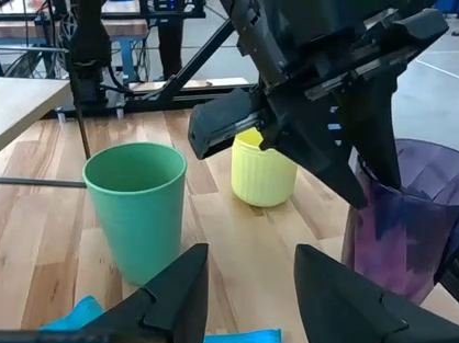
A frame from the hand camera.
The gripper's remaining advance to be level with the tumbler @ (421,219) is 0.107 metres.
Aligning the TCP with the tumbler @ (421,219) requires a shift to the right.
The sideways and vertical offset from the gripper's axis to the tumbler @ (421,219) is 0.111 metres right and 0.031 metres down.
